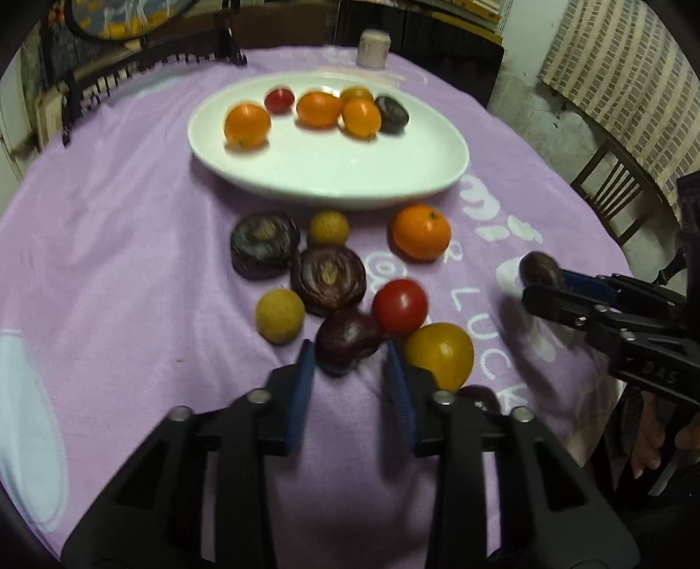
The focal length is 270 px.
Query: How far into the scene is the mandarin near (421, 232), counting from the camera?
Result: 15.7cm
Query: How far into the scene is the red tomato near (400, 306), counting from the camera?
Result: 12.7cm
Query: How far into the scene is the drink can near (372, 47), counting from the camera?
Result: 40.5cm
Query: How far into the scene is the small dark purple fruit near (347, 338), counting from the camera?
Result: 11.3cm
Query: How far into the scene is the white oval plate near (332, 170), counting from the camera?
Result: 20.2cm
